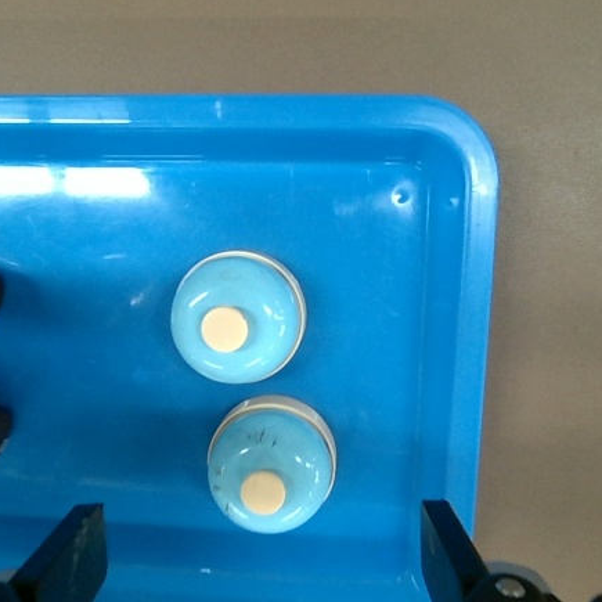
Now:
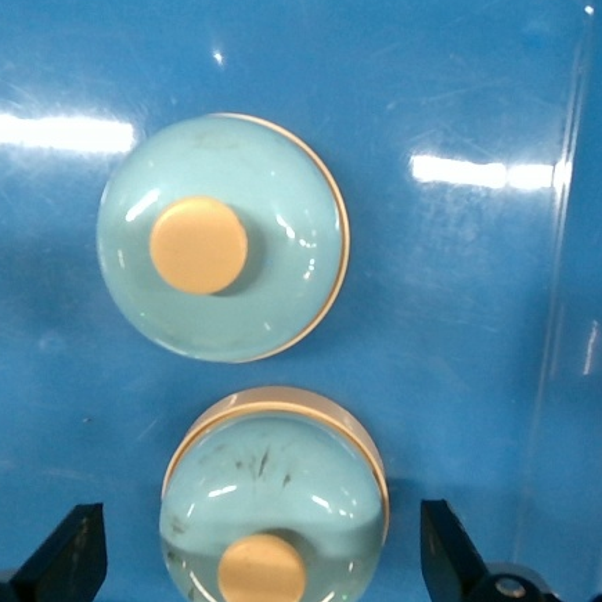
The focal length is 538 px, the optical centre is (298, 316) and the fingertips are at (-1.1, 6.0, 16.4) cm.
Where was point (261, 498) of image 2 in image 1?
[261, 454]
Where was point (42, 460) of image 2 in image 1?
[136, 442]
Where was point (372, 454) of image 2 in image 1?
[323, 429]
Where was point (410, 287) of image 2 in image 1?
[341, 336]
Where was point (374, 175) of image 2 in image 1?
[318, 274]
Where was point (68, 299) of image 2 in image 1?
[150, 351]
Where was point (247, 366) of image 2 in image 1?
[253, 384]
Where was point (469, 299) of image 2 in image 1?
[375, 340]
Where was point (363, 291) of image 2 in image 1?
[315, 339]
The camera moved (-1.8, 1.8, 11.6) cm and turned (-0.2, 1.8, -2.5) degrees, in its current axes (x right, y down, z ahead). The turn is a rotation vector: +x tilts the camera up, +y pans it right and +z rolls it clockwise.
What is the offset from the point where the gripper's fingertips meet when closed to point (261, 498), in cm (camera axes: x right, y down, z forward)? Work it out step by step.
Match in image 1: (261, 454)
Lens distortion: small
With the camera's turn undone = (261, 454) rotated by (0.2, -1.8, 2.5) degrees = (238, 450)
Disparity in y = 450 − 498 = -48 px
Pixels from centre = 450 − 316 = 134 px
Depth = (focal length × move down − pixels from centre × move ahead) / disparity = (538 × 1.8 − 134 × 11.6) / (-48) = (968.4 − 1554.4) / (-48) = -586 / (-48) = 12.2 cm
Right of the camera = (x − centre x) × depth / focal length = (261 − 298) × 12.2 / 538 = -0.8 cm
Down from the camera = (y − centre y) × depth / focal length = (498 − 316) × 12.2 / 538 = 4.1 cm
From the fingertips = (right, down, depth) − fingertips = (-0.8, 4.1, 12.2) − (-1.1, 6.0, 16.4) = (0.3, -1.9, -4.2) cm
If I closed now, would that point be between the fingertips? no
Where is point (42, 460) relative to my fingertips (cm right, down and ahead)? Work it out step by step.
Match in image 1: (136, 442)
Lens distortion: small
With the camera's turn undone = (136, 442) rotated by (0.2, -1.8, 2.5) degrees = (112, 434)
Disparity in x = 112 − 42 = 70 px
Pixels from centre = 112 − 298 = -186 px
Depth = (focal length × move right − pixels from centre × move ahead) / disparity = (538 × (-1.8) − (-186) × 11.6) / 70 = (-968.4 − (-2157.6)) / 70 = 1189.2 / 70 = 17.0 cm
Right of the camera = (x − centre x) × depth / focal length = (42 − 298) × 17.0 / 538 = -8.1 cm
Down from the camera = (y − centre y) × depth / focal length = (460 − 316) × 17.0 / 538 = 4.6 cm
From the fingertips = (right, down, depth) − fingertips = (-8.1, 4.6, 17.0) − (-1.1, 6.0, 16.4) = (-7.0, -1.4, 0.6) cm
If I closed now, would that point be between the fingertips? no
